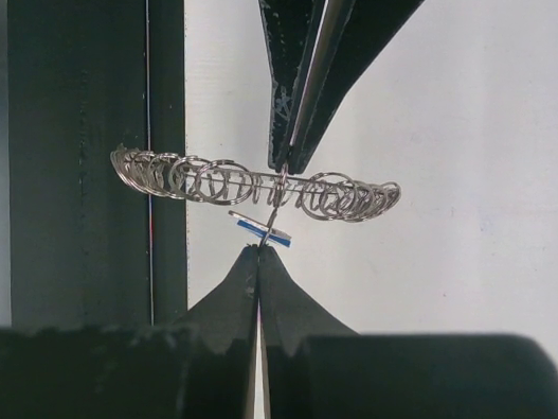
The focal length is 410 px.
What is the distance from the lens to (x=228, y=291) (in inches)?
3.97

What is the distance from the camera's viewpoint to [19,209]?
380 millimetres

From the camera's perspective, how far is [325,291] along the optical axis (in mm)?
415

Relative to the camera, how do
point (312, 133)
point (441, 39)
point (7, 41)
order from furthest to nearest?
point (441, 39) → point (7, 41) → point (312, 133)

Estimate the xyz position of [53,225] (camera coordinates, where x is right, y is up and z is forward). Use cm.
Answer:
(-21.5, -1.5, 38.4)

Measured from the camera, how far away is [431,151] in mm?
424

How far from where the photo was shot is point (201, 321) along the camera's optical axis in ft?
0.270

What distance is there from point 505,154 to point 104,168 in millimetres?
403

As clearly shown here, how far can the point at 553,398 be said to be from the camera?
0.031 metres

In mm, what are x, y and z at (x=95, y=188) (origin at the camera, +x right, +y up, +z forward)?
(-176, 20, 388)

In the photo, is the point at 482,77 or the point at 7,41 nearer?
the point at 7,41

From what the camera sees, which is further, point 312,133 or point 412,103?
point 412,103

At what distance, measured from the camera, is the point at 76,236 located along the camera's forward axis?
386 mm

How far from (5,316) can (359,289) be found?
1.130 ft

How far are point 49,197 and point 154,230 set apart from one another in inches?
4.07

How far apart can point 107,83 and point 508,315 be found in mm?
467

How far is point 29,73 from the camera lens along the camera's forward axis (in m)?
0.379

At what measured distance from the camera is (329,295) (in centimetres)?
41.6

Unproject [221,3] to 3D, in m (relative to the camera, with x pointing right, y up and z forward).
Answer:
(-0.056, 0.202, 0.401)

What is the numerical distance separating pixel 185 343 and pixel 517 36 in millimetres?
507

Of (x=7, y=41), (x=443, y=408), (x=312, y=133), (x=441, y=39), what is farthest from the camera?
(x=441, y=39)

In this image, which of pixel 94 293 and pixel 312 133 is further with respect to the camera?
pixel 94 293

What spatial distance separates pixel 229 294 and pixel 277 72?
0.062 metres
